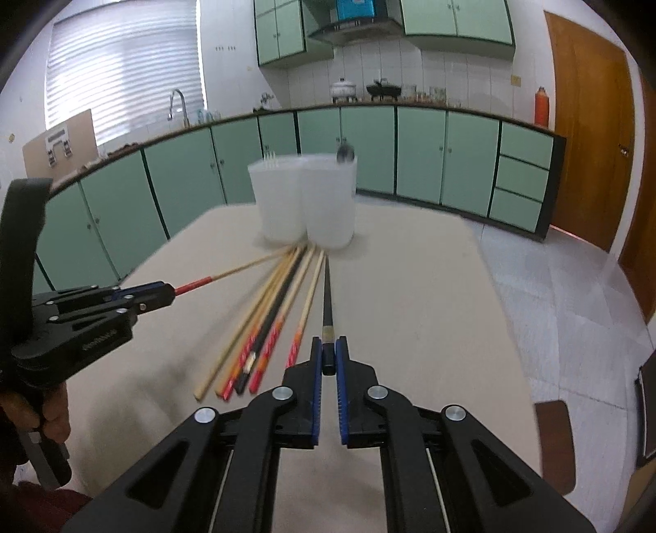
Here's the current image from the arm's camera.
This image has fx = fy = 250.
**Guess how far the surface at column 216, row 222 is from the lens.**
Around 48 centimetres.

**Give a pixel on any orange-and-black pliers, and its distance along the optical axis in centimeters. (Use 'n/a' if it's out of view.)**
n/a

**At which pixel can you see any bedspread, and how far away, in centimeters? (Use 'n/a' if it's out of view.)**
n/a

